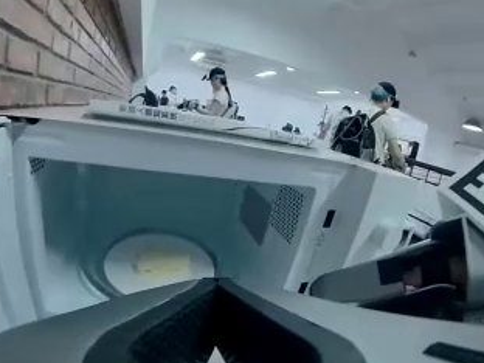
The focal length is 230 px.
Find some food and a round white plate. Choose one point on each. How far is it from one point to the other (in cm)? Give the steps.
Food: at (159, 262), depth ~ 31.7 cm
Round white plate: at (117, 266), depth ~ 29.2 cm
Offset in the image plane ~ 5.3 cm
Depth offset = 31.7 - 29.2 = 2.5 cm
Distance = sqrt(offset in the image plane**2 + depth offset**2) = sqrt(5.3**2 + 2.5**2) = 5.9 cm
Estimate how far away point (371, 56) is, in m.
3.502
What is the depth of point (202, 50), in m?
3.560
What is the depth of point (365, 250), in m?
0.240
